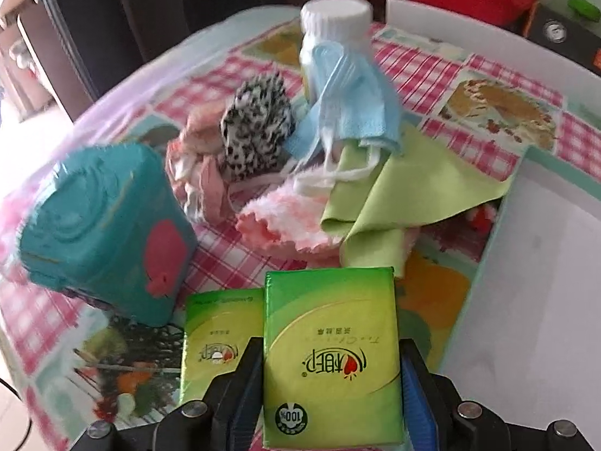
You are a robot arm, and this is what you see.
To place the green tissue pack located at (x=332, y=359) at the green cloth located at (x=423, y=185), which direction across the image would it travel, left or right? Right
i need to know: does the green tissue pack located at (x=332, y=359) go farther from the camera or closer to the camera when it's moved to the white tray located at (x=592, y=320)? Farther
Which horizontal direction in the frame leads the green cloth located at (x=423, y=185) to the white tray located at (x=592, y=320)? Right
